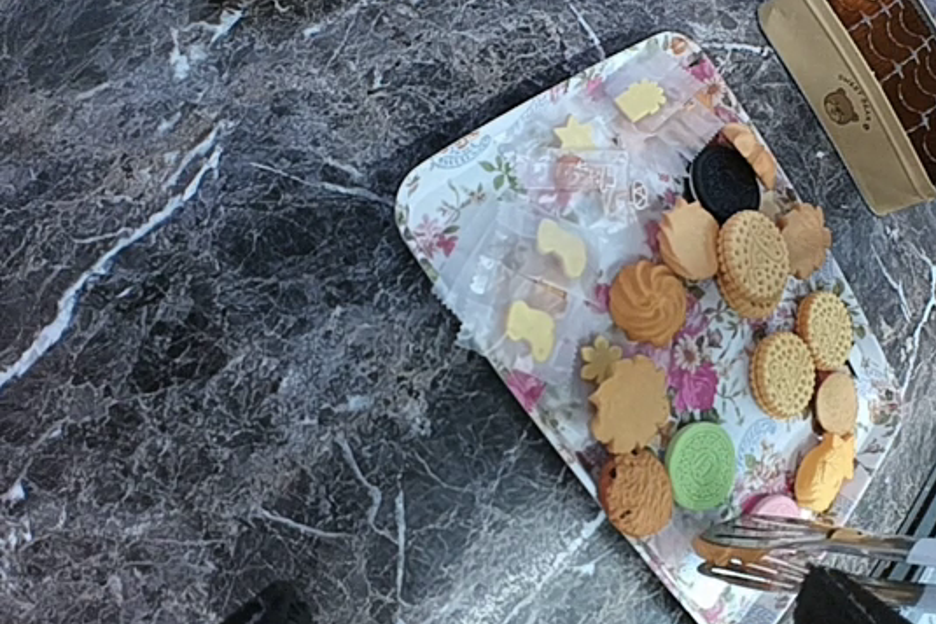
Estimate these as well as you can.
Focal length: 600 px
Vertically in the image, from the golden cookie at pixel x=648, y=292 to the floral tray at pixel x=452, y=187: up or down?
Up
Ignoring horizontal offset, is the floral tray at pixel x=452, y=187 down or up from the gold tin at pixel x=872, y=65 in the frame?
Down
Can you confirm whether the golden cookie is narrower than 1.6 cm? Reply YES or NO.
NO
Taking the golden cookie as the reference point, is the gold tin at pixel x=872, y=65 to the right or to the left in the picture?
Right
Someone wants to drag the golden cookie to the floral tray at pixel x=452, y=187. Do they drag it right or left in the picture?
Left
